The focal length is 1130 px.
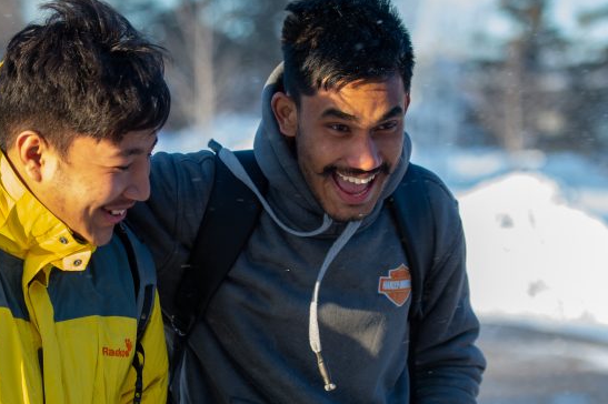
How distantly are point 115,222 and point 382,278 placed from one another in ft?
2.79

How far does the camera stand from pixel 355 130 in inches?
109

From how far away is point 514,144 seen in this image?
2975 centimetres

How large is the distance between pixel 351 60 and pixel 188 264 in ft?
2.11

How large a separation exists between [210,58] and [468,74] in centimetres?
705

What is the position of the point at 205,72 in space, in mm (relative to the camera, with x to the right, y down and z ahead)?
(-2597, -3391, 29652)

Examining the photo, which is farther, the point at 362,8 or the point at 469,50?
the point at 469,50

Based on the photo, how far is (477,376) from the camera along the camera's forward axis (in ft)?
10.2

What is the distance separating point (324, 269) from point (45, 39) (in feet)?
3.08

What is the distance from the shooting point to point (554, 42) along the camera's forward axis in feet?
96.0

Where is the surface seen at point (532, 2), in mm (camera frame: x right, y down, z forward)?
(5842, -5085, 29064)

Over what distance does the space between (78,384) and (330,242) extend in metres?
0.84

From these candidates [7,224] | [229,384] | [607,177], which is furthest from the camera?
[607,177]

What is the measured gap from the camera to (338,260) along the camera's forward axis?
9.30 ft

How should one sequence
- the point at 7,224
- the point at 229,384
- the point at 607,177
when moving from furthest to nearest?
the point at 607,177 → the point at 229,384 → the point at 7,224

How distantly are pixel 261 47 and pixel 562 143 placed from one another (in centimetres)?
829

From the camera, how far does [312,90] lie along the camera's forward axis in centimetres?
280

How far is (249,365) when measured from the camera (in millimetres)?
2811

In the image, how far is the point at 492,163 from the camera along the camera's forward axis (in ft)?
98.7

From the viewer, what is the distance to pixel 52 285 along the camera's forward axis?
2273 mm

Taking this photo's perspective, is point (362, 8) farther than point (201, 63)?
No

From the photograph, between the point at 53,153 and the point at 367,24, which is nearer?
the point at 53,153

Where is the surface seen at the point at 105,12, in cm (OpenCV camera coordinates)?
(-40, -38, 227)
